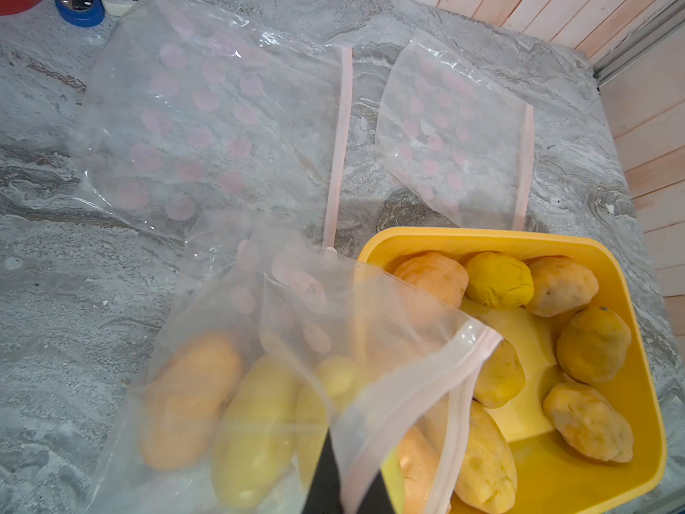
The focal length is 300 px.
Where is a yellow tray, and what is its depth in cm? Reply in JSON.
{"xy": [563, 483], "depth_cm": 28.8}
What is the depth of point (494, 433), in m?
0.260
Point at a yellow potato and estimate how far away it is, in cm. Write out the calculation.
Location: (593, 427)
Opposite edges: (569, 445), (611, 405)
Span in pixels = √((611 − 569)² + (445 − 405)²) = 58 px
Actual span ≈ 5.9 cm
Distance = focal length × actual span / span in pixels = 300 × 5.9 / 58 = 30.5 cm
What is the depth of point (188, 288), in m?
0.261
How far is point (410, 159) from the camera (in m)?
0.373
